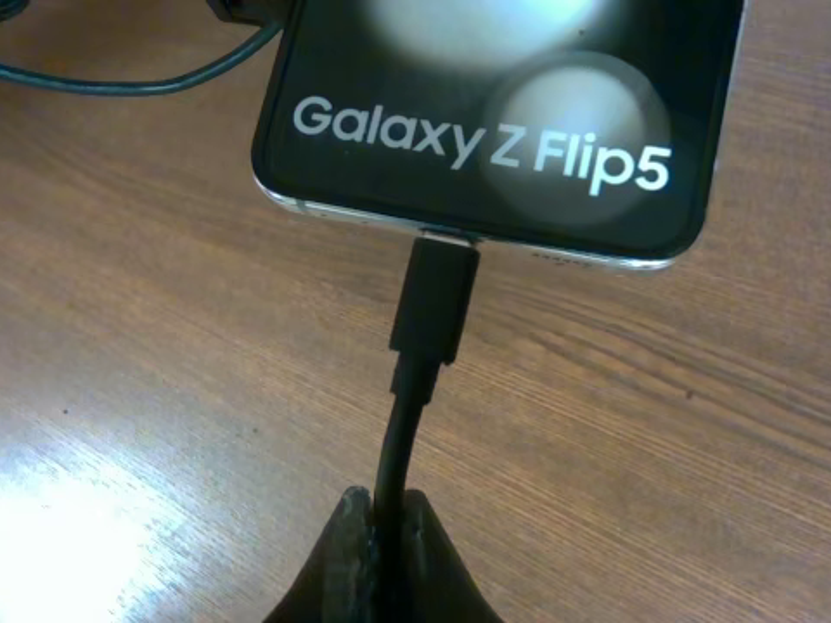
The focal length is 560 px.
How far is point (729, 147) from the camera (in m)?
0.31
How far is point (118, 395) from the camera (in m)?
0.38
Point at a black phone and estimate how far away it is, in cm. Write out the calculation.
Location: (480, 120)
Edges: (257, 134), (719, 134)
Apparent size = 719 - 257 = 462 px
True size ≈ 6.8 cm
Distance from the camera = focal length * true size / apparent size = 560 * 6.8 / 462 = 8.2 cm
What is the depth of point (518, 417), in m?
0.29
